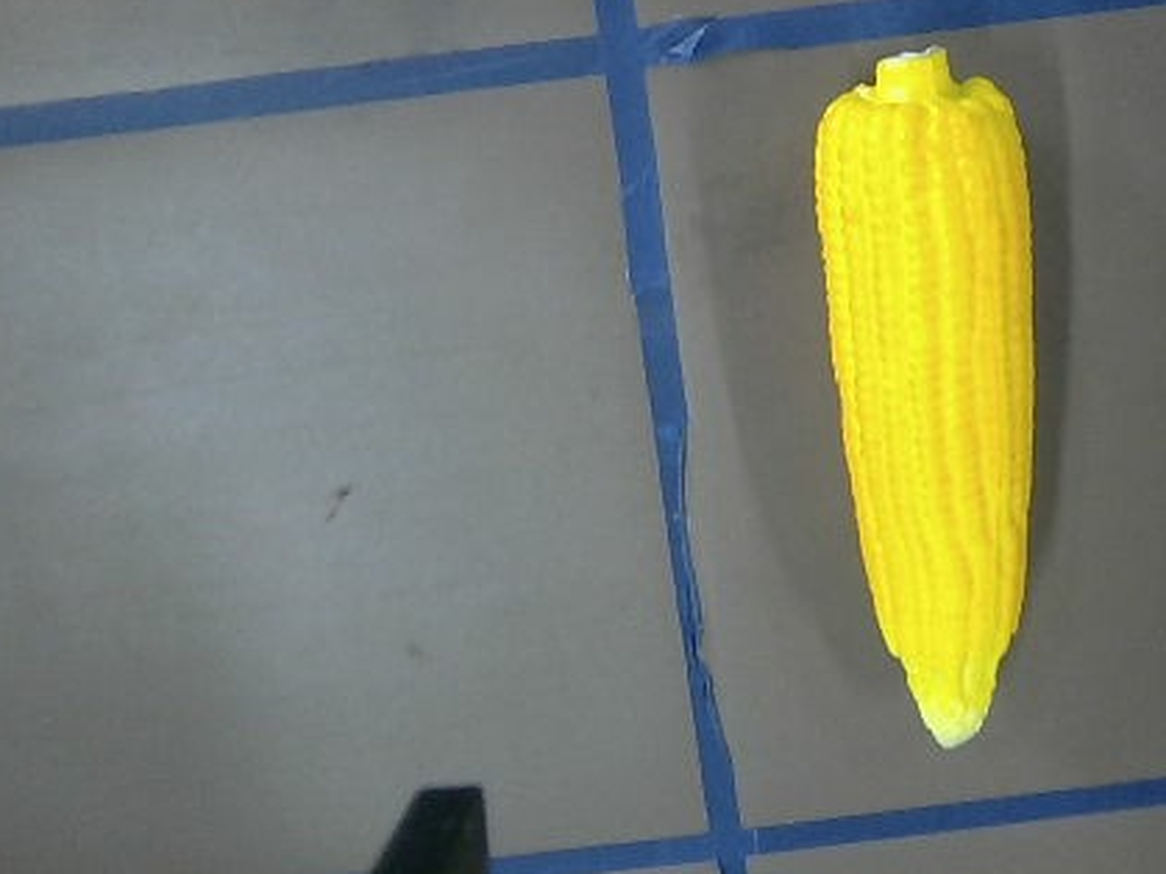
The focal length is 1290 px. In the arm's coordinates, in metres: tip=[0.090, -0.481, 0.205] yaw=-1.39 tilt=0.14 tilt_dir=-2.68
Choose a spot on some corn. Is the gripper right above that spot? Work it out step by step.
Corn: at (922, 201)
Going straight down, the gripper lands at: (797, 388)
Error right in the image ~ 0.028 m
Error up in the image ~ 0.056 m
Image right, in the arm's axes = (cos(yaw), sin(yaw)) = (cos(-1.39), sin(-1.39)) = (0.180, -0.984)
Image up, in the arm's axes = (-sin(yaw), cos(yaw)) = (0.984, 0.180)
Move = error right * image right + error up * image up = 0.028 * (0.180, -0.984) + 0.056 * (0.984, 0.180) = (0.060, -0.017) m
Goal = tip + move = (0.090, -0.481) + (0.060, -0.017) = (0.150, -0.498) m
Length of the move = sqrt(0.060**2 + (-0.017)**2) = 0.062 m
Lined up (within 0.02 m)? 0.062 >= 0.02, so no
